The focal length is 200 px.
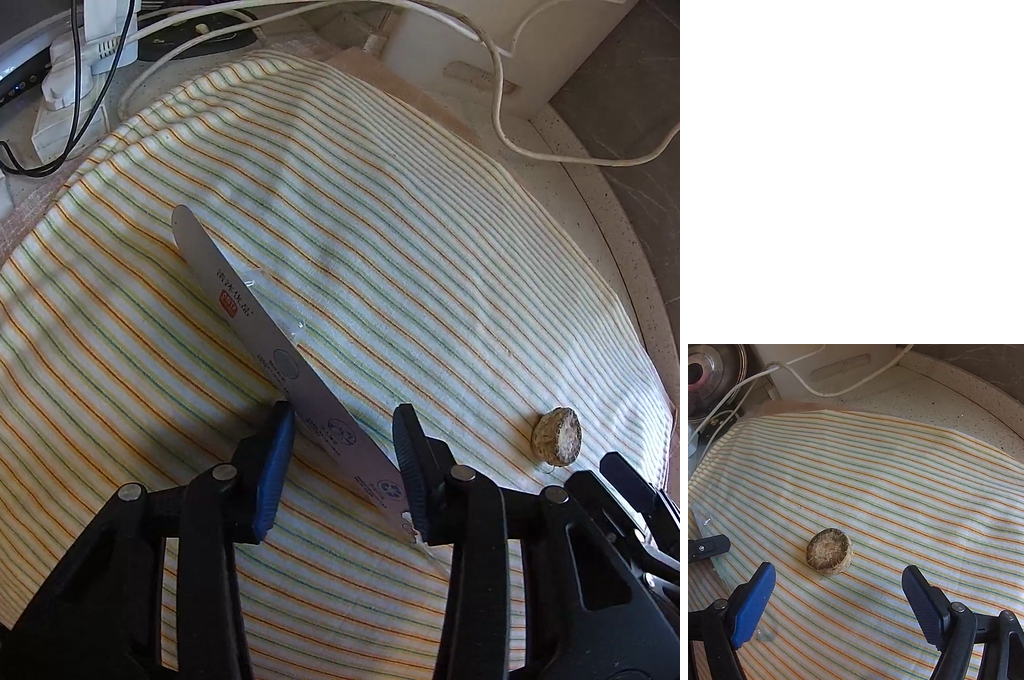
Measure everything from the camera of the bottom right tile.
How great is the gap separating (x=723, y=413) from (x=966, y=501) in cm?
53.3

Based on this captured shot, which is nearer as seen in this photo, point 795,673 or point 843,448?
point 795,673

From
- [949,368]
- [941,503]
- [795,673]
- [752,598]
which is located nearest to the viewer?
[752,598]

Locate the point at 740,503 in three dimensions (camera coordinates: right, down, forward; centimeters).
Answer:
(-13.6, -1.1, 20.4)

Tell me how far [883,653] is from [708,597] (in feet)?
0.59

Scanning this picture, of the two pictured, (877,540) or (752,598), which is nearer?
(752,598)

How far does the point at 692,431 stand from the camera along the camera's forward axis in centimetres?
29.6

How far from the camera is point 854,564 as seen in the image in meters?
0.15

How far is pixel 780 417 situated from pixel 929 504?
258 millimetres

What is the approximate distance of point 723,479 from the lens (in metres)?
0.23

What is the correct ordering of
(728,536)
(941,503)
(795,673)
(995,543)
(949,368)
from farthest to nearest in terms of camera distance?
(949,368) → (728,536) → (941,503) → (995,543) → (795,673)

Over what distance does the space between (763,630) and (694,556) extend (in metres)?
0.09

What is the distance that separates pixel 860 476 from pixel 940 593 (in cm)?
13.5

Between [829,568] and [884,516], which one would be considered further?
[884,516]

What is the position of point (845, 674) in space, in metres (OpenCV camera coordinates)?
(-0.004, 0.114, 0.104)

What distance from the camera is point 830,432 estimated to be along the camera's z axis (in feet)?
0.74

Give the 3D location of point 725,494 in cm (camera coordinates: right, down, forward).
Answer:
(-17.1, -2.4, 21.8)

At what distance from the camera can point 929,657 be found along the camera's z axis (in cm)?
9.9

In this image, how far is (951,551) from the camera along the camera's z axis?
0.14 m

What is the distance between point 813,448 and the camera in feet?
0.72

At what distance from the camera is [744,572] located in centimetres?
16.1

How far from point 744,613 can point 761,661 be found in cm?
10.0

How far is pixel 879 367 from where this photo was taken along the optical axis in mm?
362
